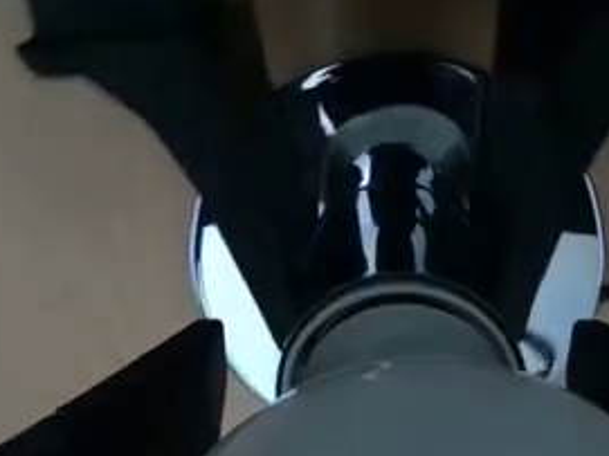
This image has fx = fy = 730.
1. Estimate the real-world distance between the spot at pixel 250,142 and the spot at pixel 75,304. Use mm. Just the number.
121
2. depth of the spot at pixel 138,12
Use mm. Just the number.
116
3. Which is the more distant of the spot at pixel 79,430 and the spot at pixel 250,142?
spot at pixel 250,142
